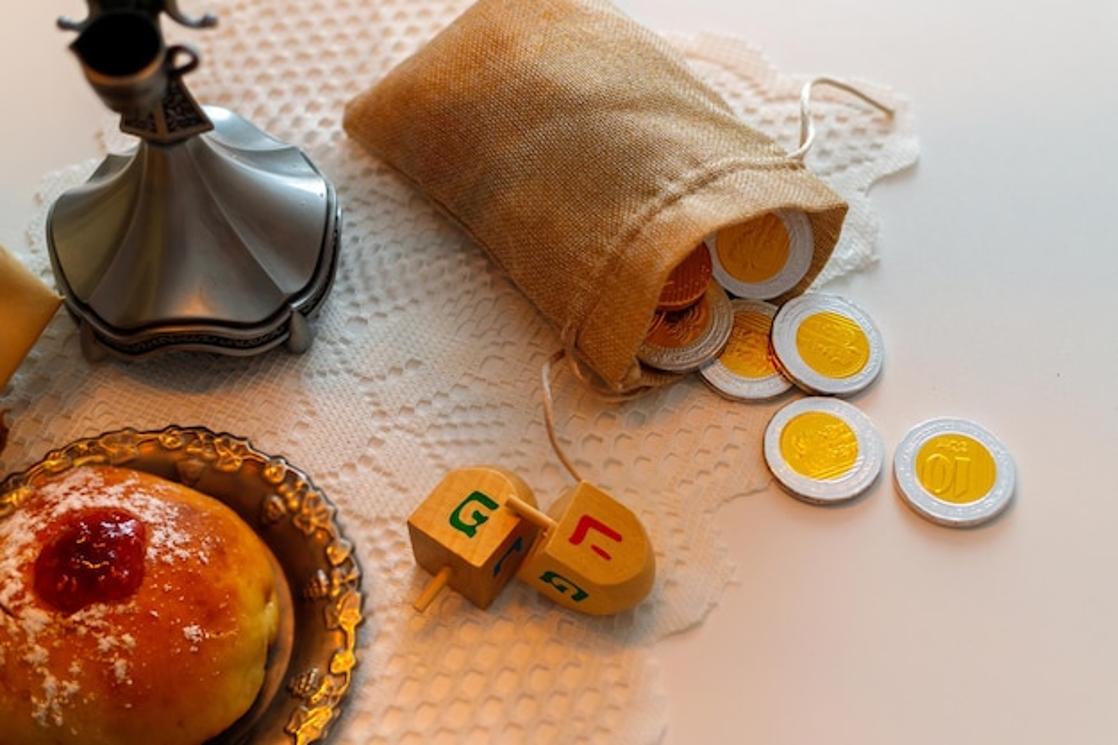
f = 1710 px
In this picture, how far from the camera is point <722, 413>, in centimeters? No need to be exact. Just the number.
53
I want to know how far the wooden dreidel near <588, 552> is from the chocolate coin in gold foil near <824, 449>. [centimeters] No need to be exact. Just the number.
9
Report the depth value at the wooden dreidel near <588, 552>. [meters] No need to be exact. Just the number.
0.47
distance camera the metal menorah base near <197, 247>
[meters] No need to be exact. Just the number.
0.50
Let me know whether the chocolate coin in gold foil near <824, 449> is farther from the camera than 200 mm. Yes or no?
yes
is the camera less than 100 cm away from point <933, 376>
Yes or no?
yes
